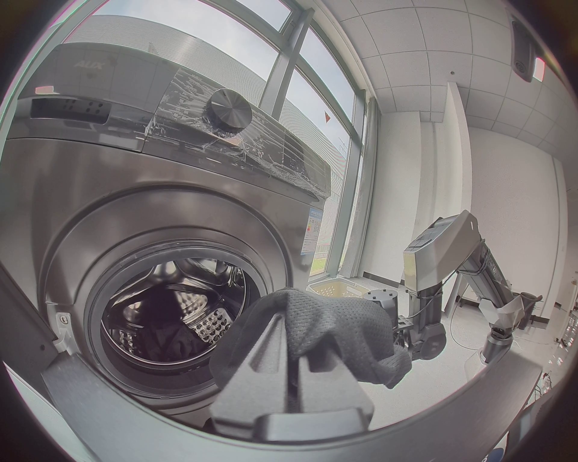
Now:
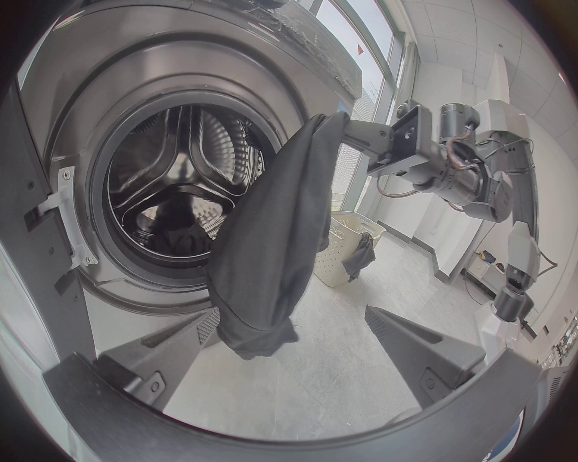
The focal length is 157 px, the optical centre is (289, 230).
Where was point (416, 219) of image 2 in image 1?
[401, 261]
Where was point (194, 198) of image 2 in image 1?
[180, 294]
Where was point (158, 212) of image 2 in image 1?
[144, 303]
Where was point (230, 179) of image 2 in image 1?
[213, 270]
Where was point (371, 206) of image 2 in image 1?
[354, 260]
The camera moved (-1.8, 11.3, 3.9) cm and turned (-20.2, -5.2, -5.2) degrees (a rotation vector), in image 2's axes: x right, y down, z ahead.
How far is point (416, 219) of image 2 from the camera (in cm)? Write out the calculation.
Same point in image 1: (401, 261)
Lens distortion: too large to triangulate
Depth ≈ 191.3 cm
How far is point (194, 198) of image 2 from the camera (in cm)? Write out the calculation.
Same point in image 1: (180, 294)
Lens distortion: too large to triangulate
Depth ≈ 45.8 cm
